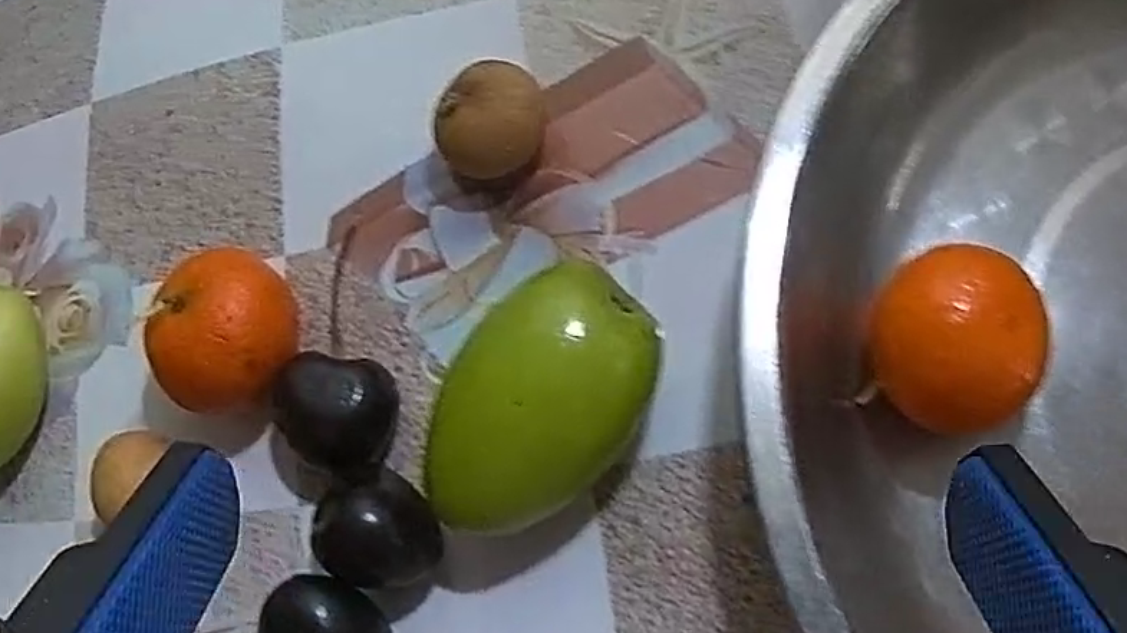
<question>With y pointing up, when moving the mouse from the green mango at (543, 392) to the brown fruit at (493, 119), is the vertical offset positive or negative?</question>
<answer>Positive</answer>
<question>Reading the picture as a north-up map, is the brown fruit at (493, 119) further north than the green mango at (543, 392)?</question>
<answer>Yes</answer>
